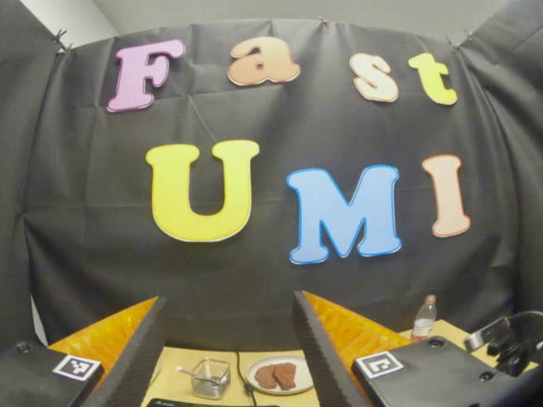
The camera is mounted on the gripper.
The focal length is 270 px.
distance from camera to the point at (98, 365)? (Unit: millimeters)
60 millimeters
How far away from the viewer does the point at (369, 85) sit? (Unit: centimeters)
89.6 centimeters
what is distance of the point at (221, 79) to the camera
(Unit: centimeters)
85.2 centimeters
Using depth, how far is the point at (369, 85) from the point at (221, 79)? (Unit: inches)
22.7 inches
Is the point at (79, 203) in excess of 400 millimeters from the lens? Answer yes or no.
Yes
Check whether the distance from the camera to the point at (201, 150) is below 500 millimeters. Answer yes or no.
No
